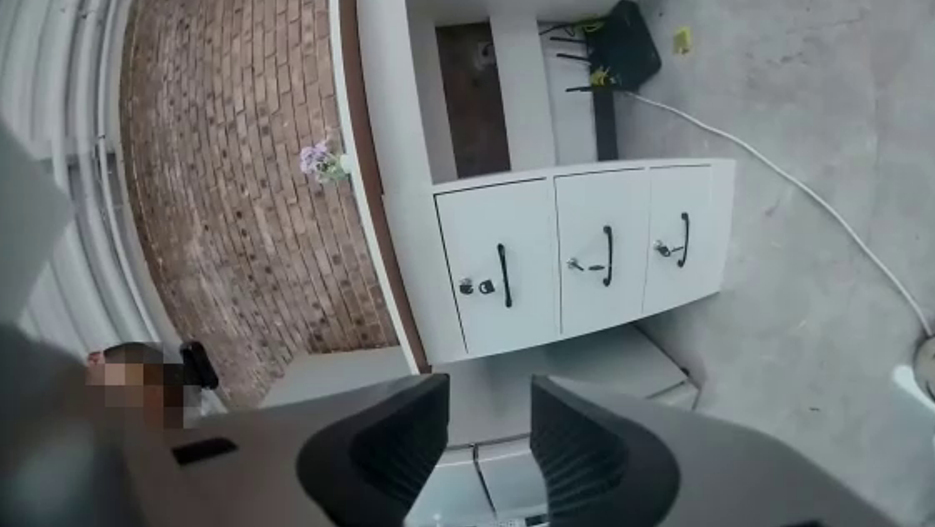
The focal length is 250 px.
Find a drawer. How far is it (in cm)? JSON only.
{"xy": [499, 232], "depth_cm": 39.5}
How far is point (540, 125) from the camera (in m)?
0.734
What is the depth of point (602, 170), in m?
0.385
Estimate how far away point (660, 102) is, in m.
0.581
